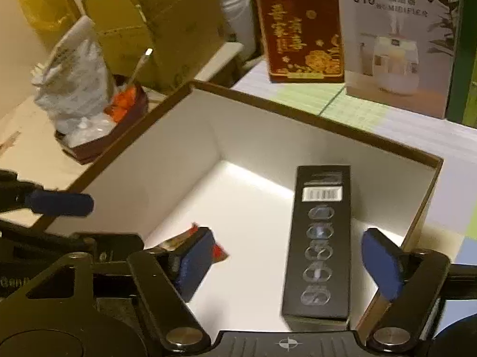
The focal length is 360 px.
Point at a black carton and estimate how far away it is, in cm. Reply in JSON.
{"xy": [316, 288], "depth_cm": 21.4}
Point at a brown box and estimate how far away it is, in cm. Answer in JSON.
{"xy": [169, 12], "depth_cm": 99.8}
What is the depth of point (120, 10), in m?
0.898
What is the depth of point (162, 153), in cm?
33.4
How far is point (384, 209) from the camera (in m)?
0.291
